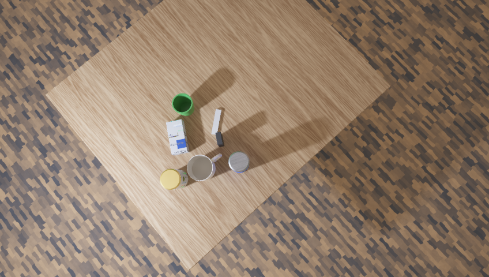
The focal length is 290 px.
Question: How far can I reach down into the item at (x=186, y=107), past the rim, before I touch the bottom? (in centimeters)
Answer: approx. 8 centimeters

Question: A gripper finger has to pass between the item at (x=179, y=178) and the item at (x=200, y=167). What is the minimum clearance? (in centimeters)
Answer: approx. 2 centimeters

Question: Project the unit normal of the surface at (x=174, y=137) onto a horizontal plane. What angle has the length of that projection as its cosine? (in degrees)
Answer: approx. 90°

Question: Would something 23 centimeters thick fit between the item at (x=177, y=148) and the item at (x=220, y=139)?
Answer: no

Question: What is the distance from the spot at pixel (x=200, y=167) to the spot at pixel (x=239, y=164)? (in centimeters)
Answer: approx. 18 centimeters

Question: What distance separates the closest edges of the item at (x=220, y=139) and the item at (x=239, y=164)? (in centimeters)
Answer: approx. 5 centimeters

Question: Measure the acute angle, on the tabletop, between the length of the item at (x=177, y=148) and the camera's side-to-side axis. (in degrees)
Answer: approx. 78°

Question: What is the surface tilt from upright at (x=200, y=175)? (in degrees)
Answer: approx. 89°

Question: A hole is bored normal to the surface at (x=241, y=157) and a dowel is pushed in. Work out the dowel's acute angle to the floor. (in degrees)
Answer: approx. 89°

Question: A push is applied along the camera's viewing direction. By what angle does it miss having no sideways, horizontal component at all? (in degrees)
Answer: approx. 8°

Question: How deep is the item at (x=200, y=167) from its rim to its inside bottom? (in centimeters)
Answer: approx. 8 centimeters

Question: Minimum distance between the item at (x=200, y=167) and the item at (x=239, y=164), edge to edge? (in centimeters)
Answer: approx. 3 centimeters

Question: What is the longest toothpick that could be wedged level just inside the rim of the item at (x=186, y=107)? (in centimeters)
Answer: approx. 6 centimeters

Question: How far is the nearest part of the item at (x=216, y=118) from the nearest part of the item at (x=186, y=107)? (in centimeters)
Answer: approx. 8 centimeters

